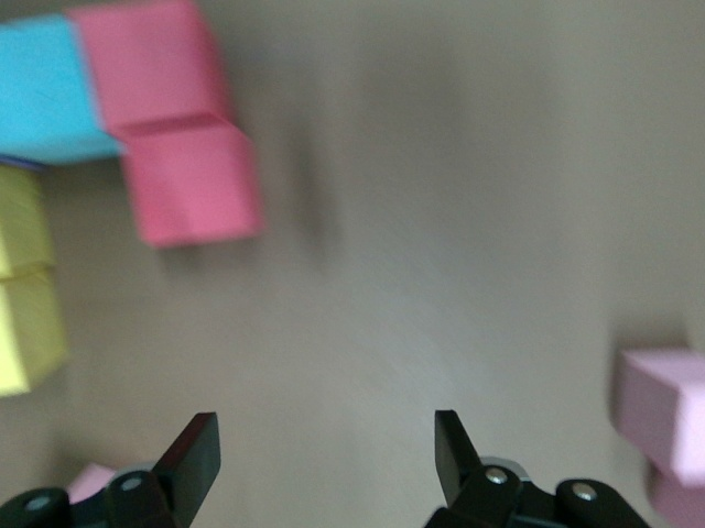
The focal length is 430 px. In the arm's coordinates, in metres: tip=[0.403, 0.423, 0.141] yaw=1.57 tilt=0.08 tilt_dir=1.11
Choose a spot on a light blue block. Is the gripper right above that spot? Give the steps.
Light blue block: at (50, 121)
Going straight down, the gripper lands at: (323, 318)
Gap right in the image ≈ -0.138 m
Gap up in the image ≈ 0.127 m
Image right, in the arm's axes = (cos(yaw), sin(yaw)) = (cos(1.57), sin(1.57)) = (0.001, 1.000)
Image up, in the arm's axes = (-sin(yaw), cos(yaw)) = (-1.000, 0.001)
Move = gap right × image right + gap up × image up = -0.138 × (0.001, 1.000) + 0.127 × (-1.000, 0.001) = (-0.127, -0.138) m
Target = tip + move = (0.403, 0.423) + (-0.127, -0.138) = (0.276, 0.285) m
Distance to move = √((-0.127)² + (-0.138)²) = 0.188 m
Lined up (within 0.02 m)? 0.188 ≥ 0.02, so no
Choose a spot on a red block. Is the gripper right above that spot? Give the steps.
Red block: at (150, 50)
Going straight down, the gripper lands at: (323, 318)
Gap right in the image ≈ -0.086 m
Gap up in the image ≈ 0.163 m
Image right, in the arm's axes = (cos(yaw), sin(yaw)) = (cos(1.57), sin(1.57)) = (0.001, 1.000)
Image up, in the arm's axes = (-sin(yaw), cos(yaw)) = (-1.000, 0.001)
Move = gap right × image right + gap up × image up = -0.086 × (0.001, 1.000) + 0.163 × (-1.000, 0.001) = (-0.163, -0.086) m
Target = tip + move = (0.403, 0.423) + (-0.163, -0.086) = (0.240, 0.337) m
Distance to move = √((-0.163)² + (-0.086)²) = 0.184 m
Lined up (within 0.02 m)? 0.184 ≥ 0.02, so no
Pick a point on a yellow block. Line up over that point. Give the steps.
Yellow block: at (33, 340)
Going straight down, the gripper lands at: (323, 318)
Gap right in the image ≈ -0.183 m
Gap up in the image ≈ 0.000 m
Image right, in the arm's axes = (cos(yaw), sin(yaw)) = (cos(1.57), sin(1.57)) = (0.001, 1.000)
Image up, in the arm's axes = (-sin(yaw), cos(yaw)) = (-1.000, 0.001)
Move = gap right × image right + gap up × image up = -0.183 × (0.001, 1.000) + 0.000 × (-1.000, 0.001) = (0.000, -0.183) m
Target = tip + move = (0.403, 0.423) + (0.000, -0.183) = (0.403, 0.240) m
Distance to move = √(0.000² + (-0.183)²) = 0.183 m
Already lined up (within 0.02 m)? 0.183 ≥ 0.02, so no
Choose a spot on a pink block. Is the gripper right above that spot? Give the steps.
Pink block: at (659, 417)
Going straight down, the gripper lands at: (323, 318)
Gap right in the image ≈ 0.229 m
Gap up in the image ≈ -0.068 m
Image right, in the arm's axes = (cos(yaw), sin(yaw)) = (cos(1.57), sin(1.57)) = (0.001, 1.000)
Image up, in the arm's axes = (-sin(yaw), cos(yaw)) = (-1.000, 0.001)
Move = gap right × image right + gap up × image up = 0.229 × (0.001, 1.000) + (-0.068) × (-1.000, 0.001) = (0.068, 0.229) m
Target = tip + move = (0.403, 0.423) + (0.068, 0.229) = (0.471, 0.652) m
Distance to move = √(0.068² + 0.229²) = 0.239 m
Lined up (within 0.02 m)? 0.239 ≥ 0.02, so no
